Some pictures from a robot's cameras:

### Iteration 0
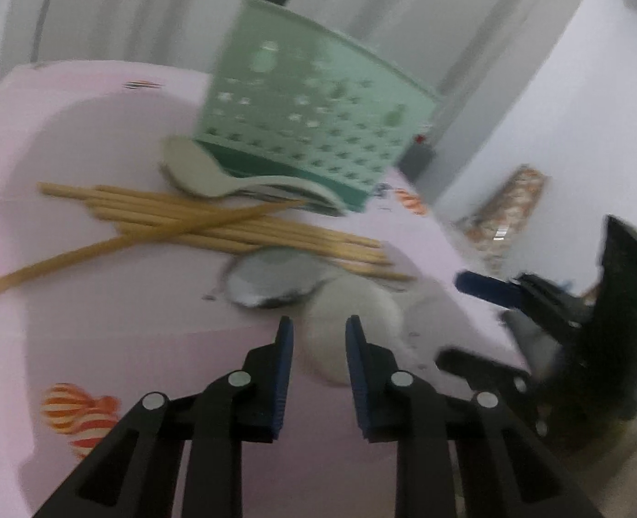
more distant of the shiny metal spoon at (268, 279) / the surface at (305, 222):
the surface at (305, 222)
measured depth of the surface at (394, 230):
31 cm

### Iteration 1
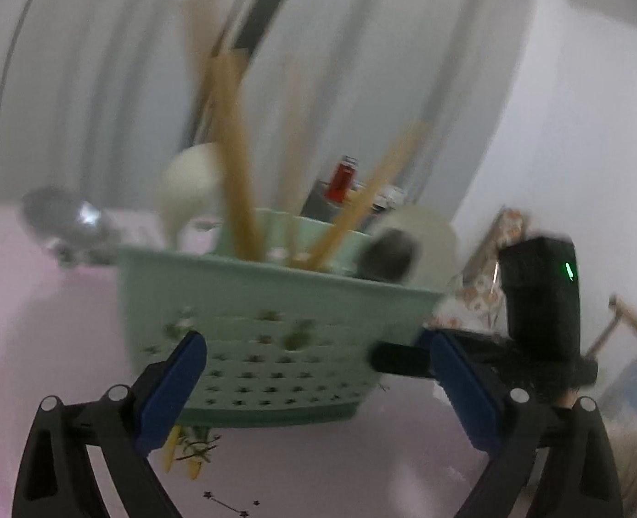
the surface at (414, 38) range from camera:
97 cm
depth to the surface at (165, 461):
12 cm
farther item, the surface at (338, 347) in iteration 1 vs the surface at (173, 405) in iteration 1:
the surface at (338, 347) in iteration 1
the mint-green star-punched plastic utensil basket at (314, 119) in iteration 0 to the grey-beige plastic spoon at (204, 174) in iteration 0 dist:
9 cm
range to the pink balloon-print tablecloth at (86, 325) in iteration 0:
9 cm
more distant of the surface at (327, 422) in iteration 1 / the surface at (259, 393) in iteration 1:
the surface at (327, 422) in iteration 1
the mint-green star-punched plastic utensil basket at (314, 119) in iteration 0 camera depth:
20 cm
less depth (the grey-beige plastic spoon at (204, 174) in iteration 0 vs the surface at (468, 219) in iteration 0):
the grey-beige plastic spoon at (204, 174) in iteration 0
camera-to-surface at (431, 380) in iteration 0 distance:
19 cm
